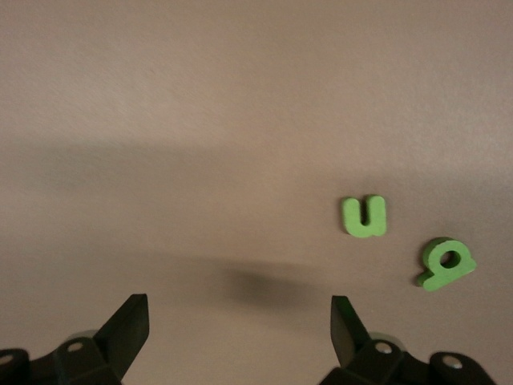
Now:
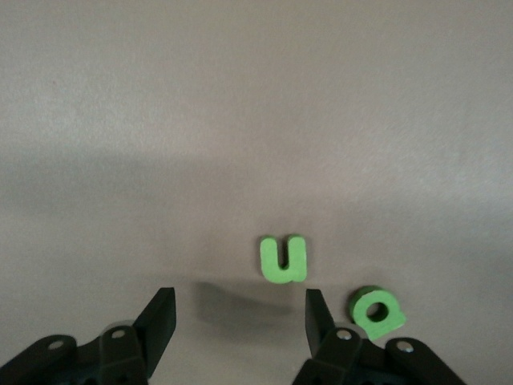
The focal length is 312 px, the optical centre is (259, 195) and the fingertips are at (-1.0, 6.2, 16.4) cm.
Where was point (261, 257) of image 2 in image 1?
[345, 215]
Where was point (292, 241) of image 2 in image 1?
[373, 200]
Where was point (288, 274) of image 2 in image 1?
[369, 229]
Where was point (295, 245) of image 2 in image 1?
[375, 204]
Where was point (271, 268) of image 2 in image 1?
[354, 224]
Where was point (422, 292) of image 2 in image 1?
[492, 240]
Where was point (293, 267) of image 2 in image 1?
[374, 223]
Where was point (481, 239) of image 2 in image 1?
out of view
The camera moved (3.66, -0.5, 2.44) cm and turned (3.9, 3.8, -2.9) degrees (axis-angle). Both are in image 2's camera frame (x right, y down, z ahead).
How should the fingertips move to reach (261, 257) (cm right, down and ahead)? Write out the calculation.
Match in image 1: (345, 215)
Lens distortion: small
With the camera's turn undone = (345, 215) rotated by (-3.9, -3.8, 2.9) degrees = (322, 240)
Disparity in x = 322 − 261 = 61 px
Pixels from centre = 322 − 259 = 63 px
Depth = (focal length × move right − pixels from centre × move ahead) ÷ disparity = (312 × 3.66 − 63 × 2.44) ÷ 61 = (1141.92 − 153.72) ÷ 61 = 988.2 ÷ 61 = 16.2 cm
Right of the camera = (x − centre x) × depth ÷ focal length = (261 − 259) × 16.2 ÷ 312 = 0.1 cm
Down from the camera = (y − centre y) × depth ÷ focal length = (257 − 195) × 16.2 ÷ 312 = 3.2 cm
Offset = (right, down, depth) − fingertips = (0.1, 3.2, 16.2) − (-1.0, 6.2, 16.4) = (1.1, -3.0, -0.2) cm
If I closed now, would that point be between the fingertips? no
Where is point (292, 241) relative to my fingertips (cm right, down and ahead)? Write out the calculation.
Match in image 1: (373, 200)
Lens distortion: small
With the camera's turn undone = (373, 200) rotated by (-3.9, -3.8, 2.9) degrees = (350, 226)
Disparity in x = 350 − 292 = 58 px
Pixels from centre = 350 − 259 = 91 px
Depth = (focal length × move right − pixels from centre × move ahead) ÷ disparity = (312 × 3.66 − 91 × 2.44) ÷ 58 = (1141.92 − 222.04) ÷ 58 = 919.88 ÷ 58 = 15.9 cm
Right of the camera = (x − centre x) × depth ÷ focal length = (292 − 259) × 15.9 ÷ 312 = 1.7 cm
Down from the camera = (y − centre y) × depth ÷ focal length = (241 − 195) × 15.9 ÷ 312 = 2.3 cm
Offset = (right, down, depth) − fingertips = (1.7, 2.3, 15.9) − (-1.0, 6.2, 16.4) = (2.7, -3.9, -0.5) cm
If I closed now, would that point be between the fingertips? no
